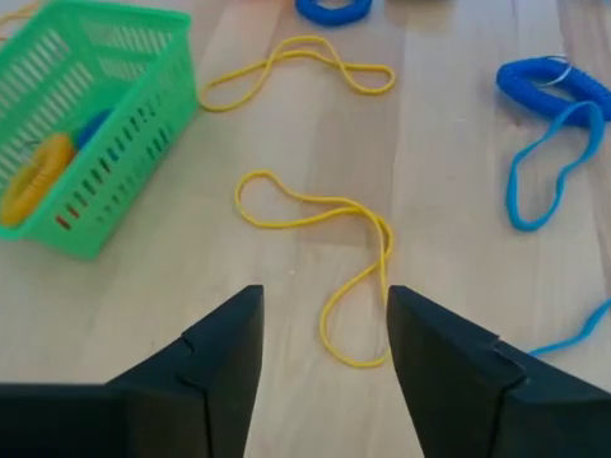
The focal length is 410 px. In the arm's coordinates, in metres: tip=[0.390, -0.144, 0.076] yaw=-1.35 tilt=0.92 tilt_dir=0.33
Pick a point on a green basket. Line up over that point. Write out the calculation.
Green basket: at (94, 59)
Spot straight below the gripper: (336, 376)
Offset right in the picture ≈ -0.153 m
Offset up in the picture ≈ 0.213 m
Picture right, in the arm's axes = (cos(yaw), sin(yaw)) = (cos(-1.35), sin(-1.35)) = (0.219, -0.976)
Picture up, in the arm's axes = (-sin(yaw), cos(yaw)) = (0.976, 0.219)
Move = offset right · picture right + offset up · picture up = -0.153 · (0.219, -0.976) + 0.213 · (0.976, 0.219) = (0.174, 0.196) m
New position = tip + move = (0.390, -0.144) + (0.174, 0.196) = (0.564, 0.052) m
Distance to move = √(0.174² + 0.196²) = 0.262 m
Lined up before the move (within 0.02 m)? 0.262 ≥ 0.02, so no
